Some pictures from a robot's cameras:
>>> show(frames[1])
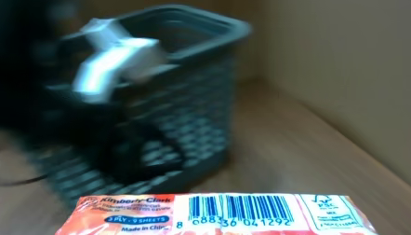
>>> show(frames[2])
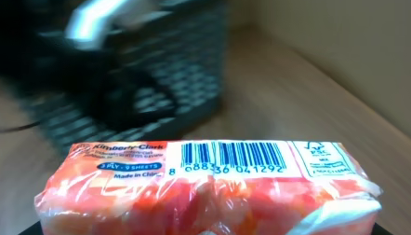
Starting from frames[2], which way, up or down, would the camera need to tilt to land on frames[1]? Up.
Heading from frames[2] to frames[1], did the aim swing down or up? Up.
